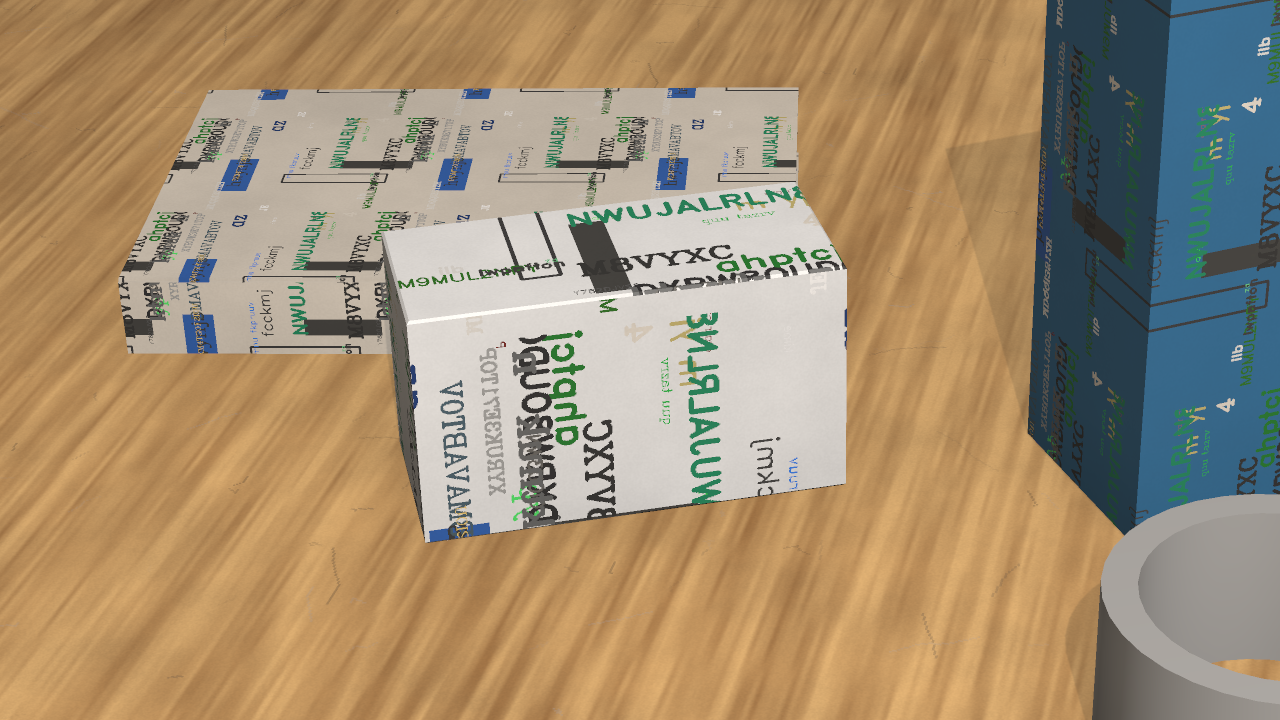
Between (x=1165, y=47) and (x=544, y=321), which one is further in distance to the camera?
(x=544, y=321)

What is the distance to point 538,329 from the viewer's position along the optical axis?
78.9 cm

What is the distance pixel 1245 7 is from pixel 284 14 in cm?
55.6

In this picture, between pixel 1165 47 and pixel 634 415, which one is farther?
pixel 634 415

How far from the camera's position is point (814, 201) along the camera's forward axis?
3.304 ft

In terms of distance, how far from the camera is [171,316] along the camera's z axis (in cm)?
91.6

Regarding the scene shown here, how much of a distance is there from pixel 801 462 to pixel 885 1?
1.288ft

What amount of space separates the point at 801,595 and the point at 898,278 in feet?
0.645

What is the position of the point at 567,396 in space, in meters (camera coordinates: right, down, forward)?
(-0.021, 0.011, 0.802)

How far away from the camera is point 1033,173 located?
102.2cm

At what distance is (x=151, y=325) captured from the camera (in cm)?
91.8

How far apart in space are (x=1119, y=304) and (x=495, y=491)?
0.191 meters

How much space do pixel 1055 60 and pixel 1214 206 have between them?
0.224 ft

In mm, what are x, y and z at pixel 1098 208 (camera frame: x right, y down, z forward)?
(131, -43, 781)

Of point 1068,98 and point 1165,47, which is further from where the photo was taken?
point 1068,98

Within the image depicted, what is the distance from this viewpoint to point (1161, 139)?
737 millimetres

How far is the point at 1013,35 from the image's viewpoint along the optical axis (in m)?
1.135

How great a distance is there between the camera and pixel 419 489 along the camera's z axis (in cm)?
81.1

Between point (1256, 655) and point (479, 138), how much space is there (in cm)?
37.2

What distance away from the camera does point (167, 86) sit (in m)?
1.118

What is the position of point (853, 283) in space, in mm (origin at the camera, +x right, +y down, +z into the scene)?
(74, -27, 951)
